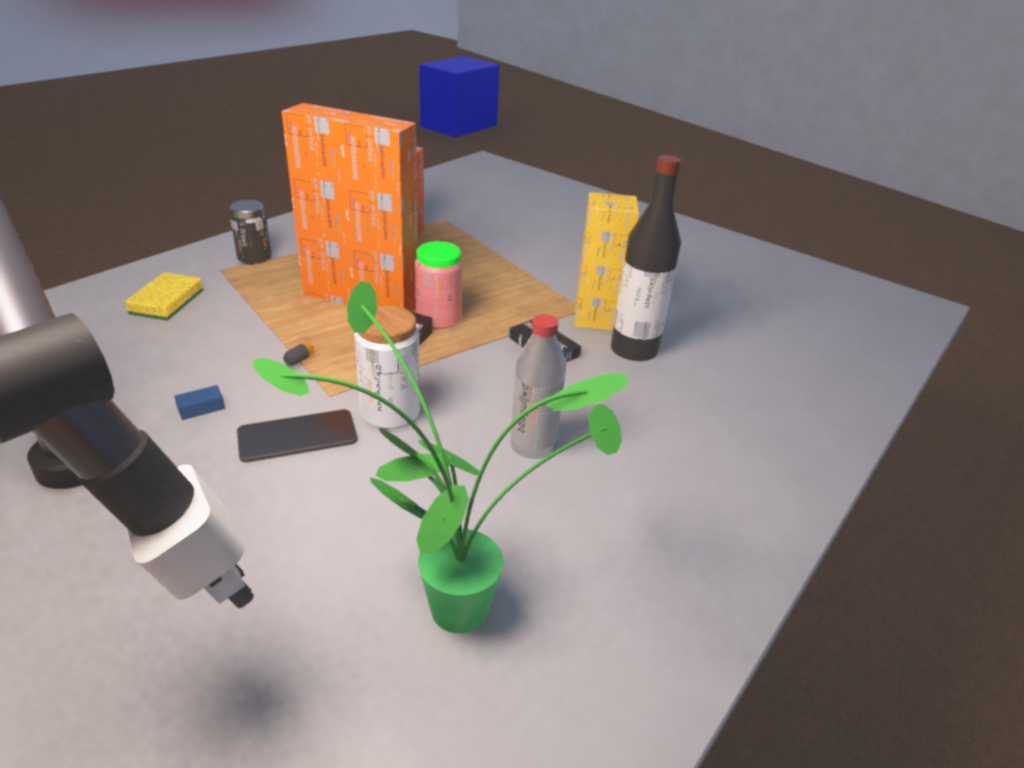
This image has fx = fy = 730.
[INFO] deeper of the surface at (526, 8) and the jar seen at (387, 368): The surface at (526, 8).
[INFO] the plug seen at (298, 354) camera distance: 104.2 centimetres.
[INFO] the surface at (853, 59) depth: 380.5 centimetres.
[INFO] range to the surface at (591, 203): 108.6 centimetres.
[INFO] estimated depth of the surface at (531, 566): 77.5 centimetres.
[INFO] the plug seen at (298, 354) / the jar seen at (387, 368) distance: 21.8 centimetres.
[INFO] the surface at (538, 512) range from camera: 84.2 centimetres.
[INFO] depth order the surface at (417, 355) vs the surface at (149, 88) - farther: The surface at (149, 88).
